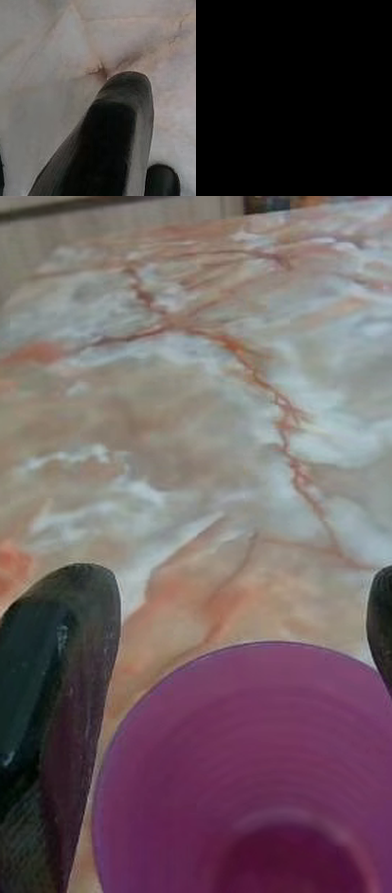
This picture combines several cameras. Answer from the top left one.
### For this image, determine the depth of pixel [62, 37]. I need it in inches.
27.9 inches

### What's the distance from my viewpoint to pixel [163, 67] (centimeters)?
66.9 centimeters

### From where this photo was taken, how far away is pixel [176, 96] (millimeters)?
660 millimeters

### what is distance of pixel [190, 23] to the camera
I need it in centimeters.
66.6 centimeters

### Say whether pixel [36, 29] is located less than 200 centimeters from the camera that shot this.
yes

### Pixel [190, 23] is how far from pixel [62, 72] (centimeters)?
24.8 centimeters

